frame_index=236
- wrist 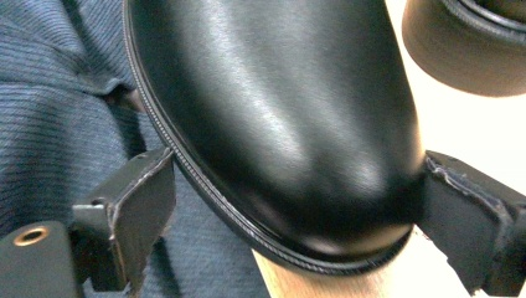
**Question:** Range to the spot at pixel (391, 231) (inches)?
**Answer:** 3.3 inches

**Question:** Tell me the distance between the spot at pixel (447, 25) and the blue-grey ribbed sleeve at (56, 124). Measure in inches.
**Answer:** 7.6 inches

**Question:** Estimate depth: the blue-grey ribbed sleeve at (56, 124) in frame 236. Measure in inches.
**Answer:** 5.5 inches

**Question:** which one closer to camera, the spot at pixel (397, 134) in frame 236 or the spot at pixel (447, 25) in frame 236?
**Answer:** the spot at pixel (397, 134) in frame 236

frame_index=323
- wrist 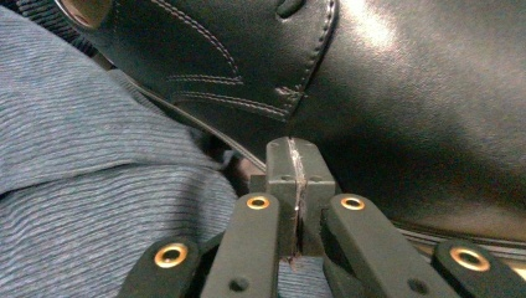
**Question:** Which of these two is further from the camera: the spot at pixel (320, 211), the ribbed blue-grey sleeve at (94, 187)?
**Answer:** the ribbed blue-grey sleeve at (94, 187)

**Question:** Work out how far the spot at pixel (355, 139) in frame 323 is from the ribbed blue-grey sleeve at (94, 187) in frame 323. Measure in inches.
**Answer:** 4.9 inches

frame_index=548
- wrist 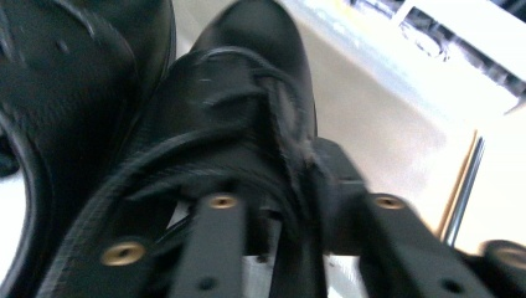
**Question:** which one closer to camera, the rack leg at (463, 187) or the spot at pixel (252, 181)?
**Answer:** the spot at pixel (252, 181)

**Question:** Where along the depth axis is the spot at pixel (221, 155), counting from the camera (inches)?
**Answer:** 3.3 inches

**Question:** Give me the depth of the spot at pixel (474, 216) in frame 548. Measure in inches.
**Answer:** 9.1 inches

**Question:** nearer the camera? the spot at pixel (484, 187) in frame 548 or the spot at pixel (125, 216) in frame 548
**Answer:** the spot at pixel (125, 216) in frame 548

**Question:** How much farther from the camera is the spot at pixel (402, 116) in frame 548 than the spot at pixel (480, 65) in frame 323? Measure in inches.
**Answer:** 7.1 inches

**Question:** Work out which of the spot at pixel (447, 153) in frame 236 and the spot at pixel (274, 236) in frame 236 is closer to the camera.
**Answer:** the spot at pixel (274, 236) in frame 236

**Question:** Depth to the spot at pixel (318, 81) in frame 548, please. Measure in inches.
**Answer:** 10.4 inches

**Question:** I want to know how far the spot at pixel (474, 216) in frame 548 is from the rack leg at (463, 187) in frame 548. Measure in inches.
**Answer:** 1.1 inches

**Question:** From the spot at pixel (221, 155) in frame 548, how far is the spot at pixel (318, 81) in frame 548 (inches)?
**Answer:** 8.0 inches

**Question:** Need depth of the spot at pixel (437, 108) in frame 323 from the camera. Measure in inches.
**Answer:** 3.9 inches

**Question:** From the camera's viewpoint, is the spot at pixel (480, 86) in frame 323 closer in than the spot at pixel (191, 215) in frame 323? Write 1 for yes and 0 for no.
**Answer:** 1

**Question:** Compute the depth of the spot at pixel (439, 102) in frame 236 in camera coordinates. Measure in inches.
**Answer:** 5.2 inches

